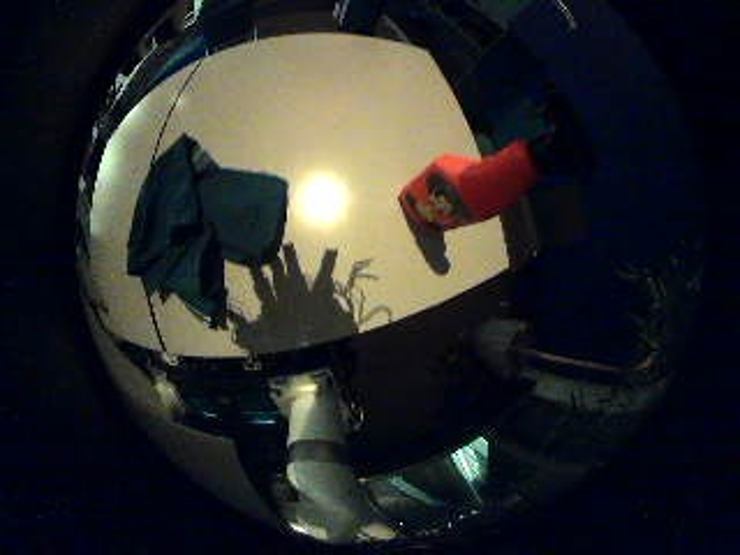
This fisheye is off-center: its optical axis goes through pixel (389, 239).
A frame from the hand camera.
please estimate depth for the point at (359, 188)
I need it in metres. about 0.297 metres
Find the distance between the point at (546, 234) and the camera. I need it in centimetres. about 102.4 centimetres
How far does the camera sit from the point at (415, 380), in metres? about 1.153 metres
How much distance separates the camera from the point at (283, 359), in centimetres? about 28.4 centimetres
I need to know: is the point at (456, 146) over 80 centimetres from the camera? no
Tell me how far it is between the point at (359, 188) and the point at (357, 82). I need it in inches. about 11.6 inches
